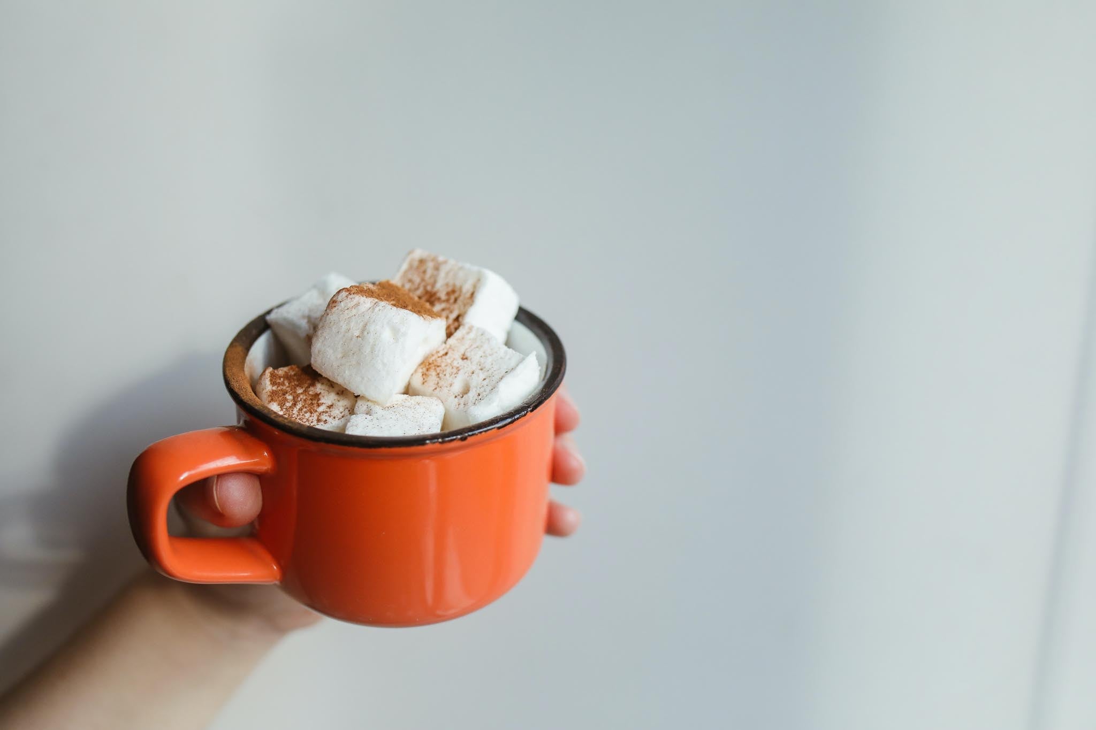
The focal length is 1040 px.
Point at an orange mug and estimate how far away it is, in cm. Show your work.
Pixel: (364, 499)
Edge pixels: (130, 506), (545, 496)
Size in the image = √((545 - 130)² + (506 - 496)²) = 415 px
Real size ≈ 11.2 cm
Distance = focal length · real size / size in the image = 1040 · 11.2 / 415 = 28.1 cm
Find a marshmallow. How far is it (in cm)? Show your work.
Pixel: (375, 338)
Edge pixels: (312, 363), (438, 314)
Size in the image = √((438 - 312)² + (363 - 314)²) = 135 px
Real size ≈ 3.7 cm
Distance = focal length · real size / size in the image = 1040 · 3.7 / 135 = 28.5 cm
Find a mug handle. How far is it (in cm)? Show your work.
Pixel: (184, 472)
Edge pixels: (180, 433), (215, 582)
Size in the image = √((215 - 180)² + (582 - 433)²) = 153 px
Real size ≈ 3.9 cm
Distance = focal length · real size / size in the image = 1040 · 3.9 / 153 = 26.5 cm
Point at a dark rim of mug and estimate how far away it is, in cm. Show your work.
Pixel: (387, 441)
Edge pixels: (233, 395), (558, 389)
Size in the image = √((558 - 233)² + (395 - 389)²) = 325 px
Real size ≈ 8.8 cm
Distance = focal length · real size / size in the image = 1040 · 8.8 / 325 = 28.2 cm
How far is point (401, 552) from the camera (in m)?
0.280
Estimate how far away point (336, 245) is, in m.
0.409
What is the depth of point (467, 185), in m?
0.410
